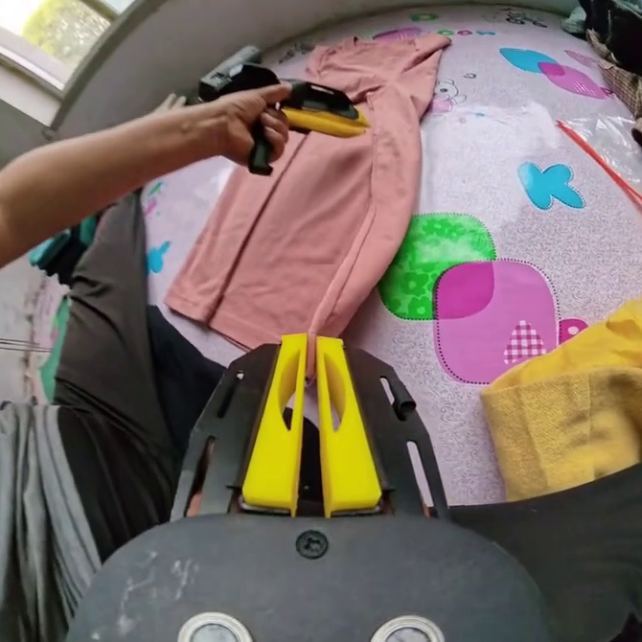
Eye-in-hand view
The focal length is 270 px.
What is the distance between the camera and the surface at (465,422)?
Approximately 22.4 cm

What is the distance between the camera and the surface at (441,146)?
Approximately 31.4 cm

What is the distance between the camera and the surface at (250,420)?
Approximately 7.4 cm

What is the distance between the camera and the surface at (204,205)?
Approximately 48.7 cm

